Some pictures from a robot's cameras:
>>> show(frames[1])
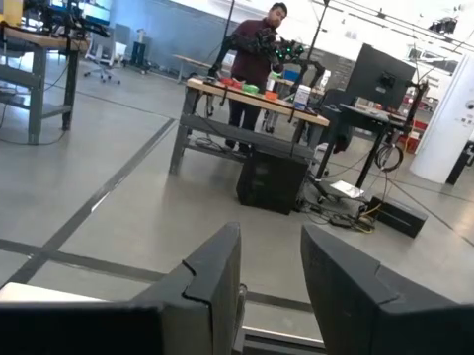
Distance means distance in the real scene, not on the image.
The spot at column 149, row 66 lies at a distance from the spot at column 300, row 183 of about 13.0 ft.
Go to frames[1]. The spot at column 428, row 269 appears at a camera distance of 7.8 ft.
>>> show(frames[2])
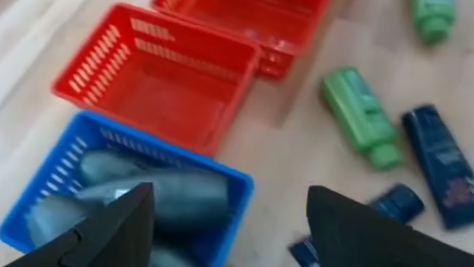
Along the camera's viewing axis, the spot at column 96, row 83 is 1.1 ft out.
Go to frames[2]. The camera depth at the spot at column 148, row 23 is 1.1 ft.
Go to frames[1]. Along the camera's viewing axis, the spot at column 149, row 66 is 18.0 ft out.
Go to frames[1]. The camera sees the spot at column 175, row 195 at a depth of 8.0 ft.
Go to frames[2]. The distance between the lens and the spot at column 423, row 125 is 1.1 ft.
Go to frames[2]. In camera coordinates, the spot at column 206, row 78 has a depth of 1.2 ft.
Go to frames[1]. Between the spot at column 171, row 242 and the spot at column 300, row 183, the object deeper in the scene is the spot at column 300, row 183.
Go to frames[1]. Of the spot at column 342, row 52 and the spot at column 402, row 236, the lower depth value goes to the spot at column 402, row 236.
